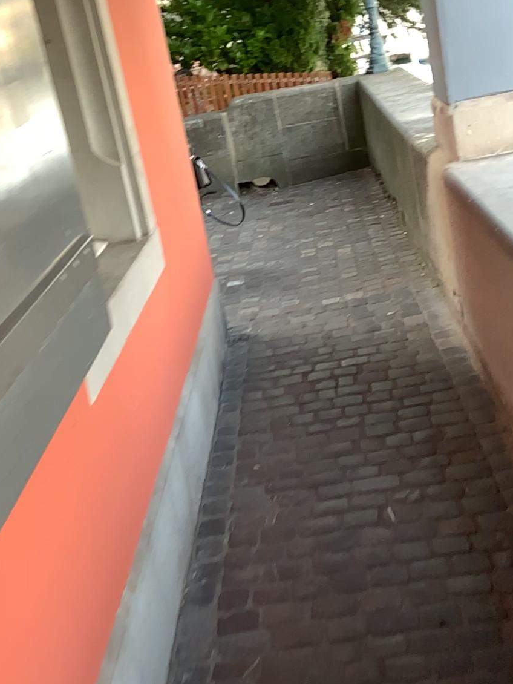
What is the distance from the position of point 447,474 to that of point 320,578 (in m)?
0.58

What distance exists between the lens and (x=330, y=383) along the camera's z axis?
3.70 m

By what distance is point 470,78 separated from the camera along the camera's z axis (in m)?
3.63

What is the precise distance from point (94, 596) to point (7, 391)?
0.66 meters

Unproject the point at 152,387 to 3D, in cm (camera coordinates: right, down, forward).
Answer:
(-30, 13, 278)

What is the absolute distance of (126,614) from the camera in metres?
2.08

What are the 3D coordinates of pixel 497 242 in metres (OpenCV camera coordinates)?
(0.68, -0.28, 2.70)

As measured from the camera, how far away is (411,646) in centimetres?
220

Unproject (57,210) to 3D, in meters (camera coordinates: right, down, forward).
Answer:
(-0.39, -0.26, 1.87)

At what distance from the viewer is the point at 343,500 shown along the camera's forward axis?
284cm

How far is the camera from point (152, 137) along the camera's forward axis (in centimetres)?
331

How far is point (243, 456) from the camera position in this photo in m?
3.26

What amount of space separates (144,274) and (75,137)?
635 millimetres

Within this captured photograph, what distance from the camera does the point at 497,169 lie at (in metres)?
3.28

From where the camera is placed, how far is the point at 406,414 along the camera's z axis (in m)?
3.30
